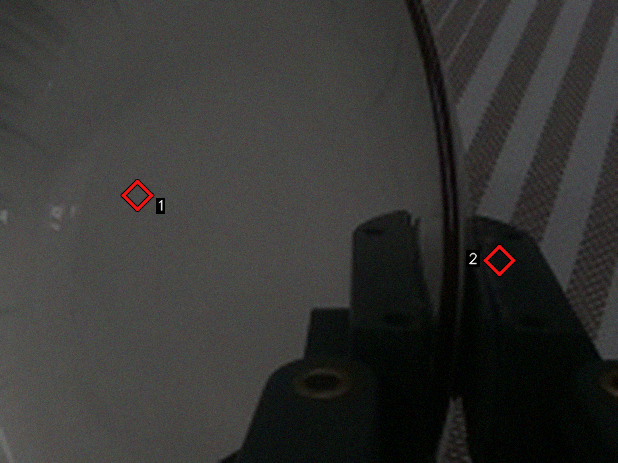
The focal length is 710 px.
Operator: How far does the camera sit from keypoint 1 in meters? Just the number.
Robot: 0.182
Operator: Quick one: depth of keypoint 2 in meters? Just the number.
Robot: 0.092
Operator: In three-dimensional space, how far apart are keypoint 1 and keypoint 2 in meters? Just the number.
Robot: 0.114
